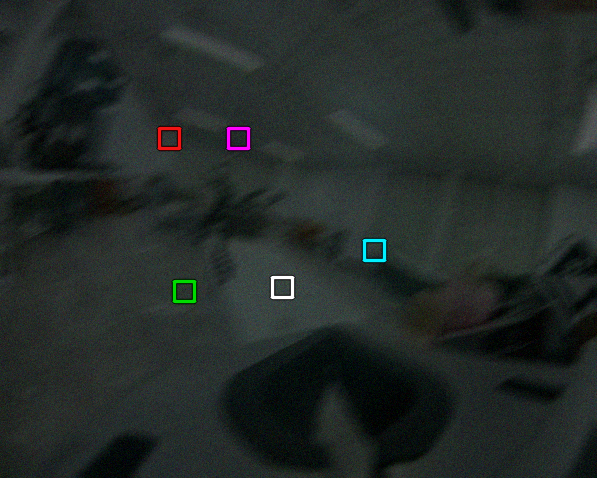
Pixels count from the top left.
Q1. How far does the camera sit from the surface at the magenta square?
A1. 19.4 ft

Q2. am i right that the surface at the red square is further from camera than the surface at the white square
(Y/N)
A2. Y

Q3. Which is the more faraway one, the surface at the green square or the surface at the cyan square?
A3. The surface at the cyan square

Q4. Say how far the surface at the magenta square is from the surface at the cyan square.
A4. 18.4 ft

